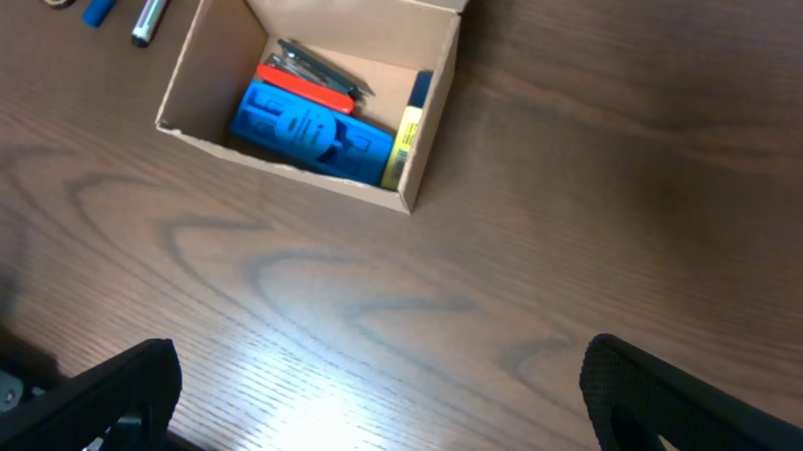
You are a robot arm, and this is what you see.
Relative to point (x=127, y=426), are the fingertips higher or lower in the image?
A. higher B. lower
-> A
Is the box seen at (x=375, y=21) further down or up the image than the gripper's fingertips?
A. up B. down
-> A
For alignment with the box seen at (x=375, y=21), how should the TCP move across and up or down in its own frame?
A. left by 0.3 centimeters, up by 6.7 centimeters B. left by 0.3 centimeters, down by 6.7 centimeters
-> A
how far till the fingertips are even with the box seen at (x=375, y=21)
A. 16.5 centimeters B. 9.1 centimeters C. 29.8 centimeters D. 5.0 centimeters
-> C
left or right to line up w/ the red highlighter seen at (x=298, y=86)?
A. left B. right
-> A
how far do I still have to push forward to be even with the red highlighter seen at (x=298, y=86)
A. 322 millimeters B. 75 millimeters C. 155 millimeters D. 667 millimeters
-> A
